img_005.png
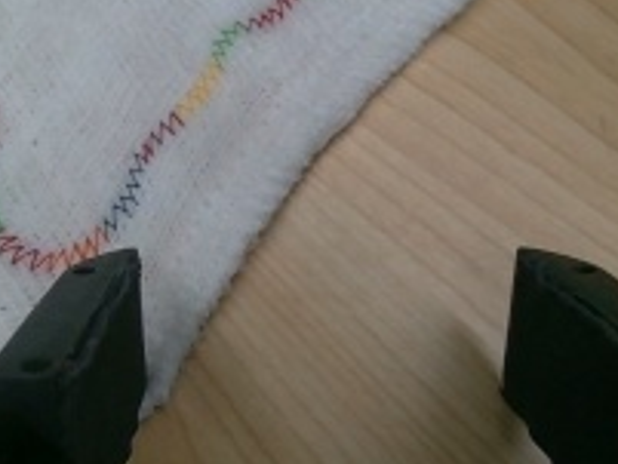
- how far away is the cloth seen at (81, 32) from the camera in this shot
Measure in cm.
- roughly 13.4 cm
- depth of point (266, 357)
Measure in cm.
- roughly 11.0 cm
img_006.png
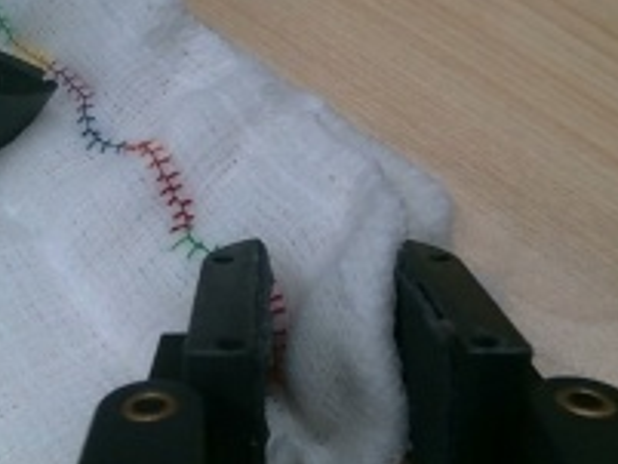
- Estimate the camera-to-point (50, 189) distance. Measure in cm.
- roughly 9.9 cm
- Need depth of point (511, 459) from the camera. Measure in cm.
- roughly 7.0 cm
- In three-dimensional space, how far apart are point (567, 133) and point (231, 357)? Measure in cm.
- roughly 9.4 cm
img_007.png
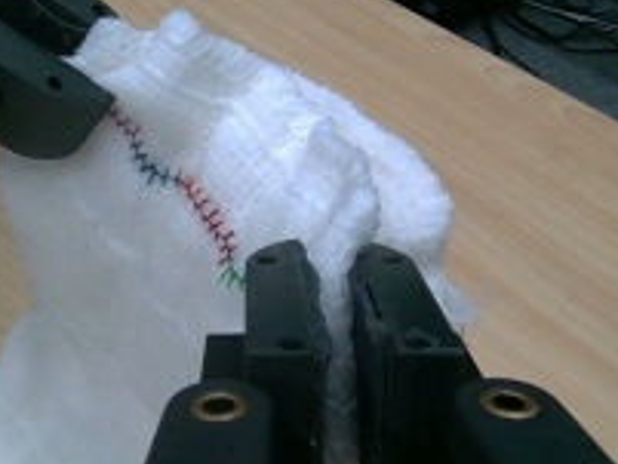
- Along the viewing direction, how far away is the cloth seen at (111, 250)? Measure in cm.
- roughly 13.2 cm
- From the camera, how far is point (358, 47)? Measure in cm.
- roughly 37.9 cm
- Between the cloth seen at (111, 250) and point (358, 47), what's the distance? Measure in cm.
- roughly 27.7 cm
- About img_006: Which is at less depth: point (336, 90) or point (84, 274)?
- point (84, 274)
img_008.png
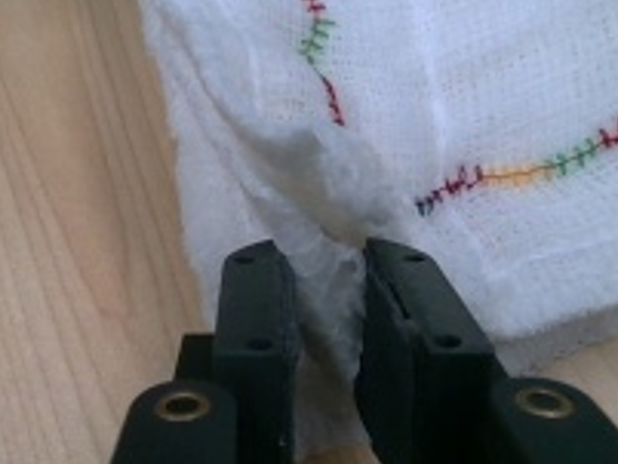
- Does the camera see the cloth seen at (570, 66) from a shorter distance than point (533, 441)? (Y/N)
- N
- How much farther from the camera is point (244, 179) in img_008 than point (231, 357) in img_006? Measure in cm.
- 3.4 cm
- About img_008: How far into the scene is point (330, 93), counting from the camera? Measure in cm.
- roughly 10.2 cm
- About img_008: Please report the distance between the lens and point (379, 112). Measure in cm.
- roughly 10.7 cm
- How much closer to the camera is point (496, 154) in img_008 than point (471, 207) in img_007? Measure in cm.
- 18.2 cm
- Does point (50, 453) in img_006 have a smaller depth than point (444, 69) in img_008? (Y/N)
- Y
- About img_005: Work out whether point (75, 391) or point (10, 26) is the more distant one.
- point (10, 26)
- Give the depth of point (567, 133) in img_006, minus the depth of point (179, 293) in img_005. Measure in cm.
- 2.0 cm
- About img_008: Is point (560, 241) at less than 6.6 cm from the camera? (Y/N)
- N
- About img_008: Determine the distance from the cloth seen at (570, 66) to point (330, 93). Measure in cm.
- roughly 4.8 cm
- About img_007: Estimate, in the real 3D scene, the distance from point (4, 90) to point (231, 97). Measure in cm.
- roughly 4.4 cm
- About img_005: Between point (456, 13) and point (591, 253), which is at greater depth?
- point (456, 13)
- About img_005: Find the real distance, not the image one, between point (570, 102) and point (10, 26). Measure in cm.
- roughly 11.3 cm
